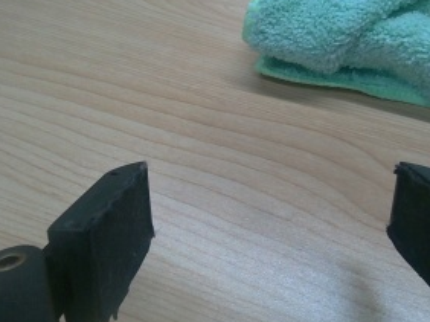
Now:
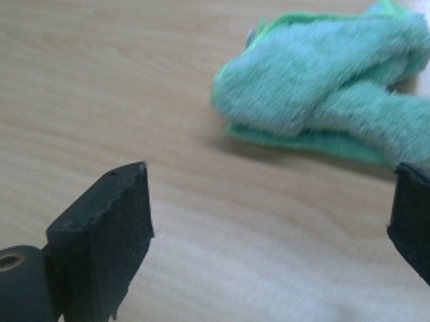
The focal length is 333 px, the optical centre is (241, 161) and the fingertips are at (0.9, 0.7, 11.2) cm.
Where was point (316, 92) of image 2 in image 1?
[362, 19]
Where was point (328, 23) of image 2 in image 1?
out of view
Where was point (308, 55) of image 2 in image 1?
out of view
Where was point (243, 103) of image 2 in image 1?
[280, 31]
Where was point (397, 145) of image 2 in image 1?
out of view
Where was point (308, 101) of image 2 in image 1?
[353, 29]
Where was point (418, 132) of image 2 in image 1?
out of view
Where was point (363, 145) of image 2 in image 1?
[407, 84]
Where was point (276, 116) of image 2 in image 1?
[317, 45]
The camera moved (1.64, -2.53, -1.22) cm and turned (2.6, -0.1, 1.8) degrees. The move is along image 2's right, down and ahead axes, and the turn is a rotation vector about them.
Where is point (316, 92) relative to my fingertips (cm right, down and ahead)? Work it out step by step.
In image 1: (362, 19)
Lens distortion: small
Corrected for the turn = (362, 19) rotated by (-2.6, 0.1, -1.8) degrees = (356, 33)
Shift in y = 33 - 92 = -59 px
Pixels from centre = 33 - 161 = -128 px
Depth = (focal length · move down - pixels from centre · move ahead) / shift = (333 · (-2.53) - (-128) · (-1.22)) / (-59) = (-842.49 - 156.16) / (-59) = -998.65 / (-59) = 16.9 cm
Right of the camera = (x - centre x) · depth / focal length = (316 - 241) · 16.9 / 333 = 3.8 cm
Down from the camera = (y - centre y) · depth / focal length = (92 - 161) · 16.9 / 333 = -3.5 cm
From the fingertips = (right, down, depth) - fingertips = (3.8, -3.5, 16.9) - (0.9, 0.7, 11.2) = (2.9, -4.2, 5.7) cm
Would the fingertips close on that exact spot? no
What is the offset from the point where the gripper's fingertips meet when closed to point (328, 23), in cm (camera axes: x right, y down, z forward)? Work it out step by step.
In image 1: out of view, so can't triangulate
Depth by eye ≈ 18.9 cm
Right of the camera = (x - centre x) · depth / focal length = (328 - 241) · 18.9 / 333 = 4.9 cm
Down from the camera = (y - centre y) · depth / focal length = (23 - 161) · 18.9 / 333 = -7.8 cm
From the fingertips = (right, down, depth) - fingertips = (4.9, -7.8, 18.9) - (0.9, 0.7, 11.2) = (4.0, -8.5, 7.7) cm
Would the fingertips close on that exact spot? no
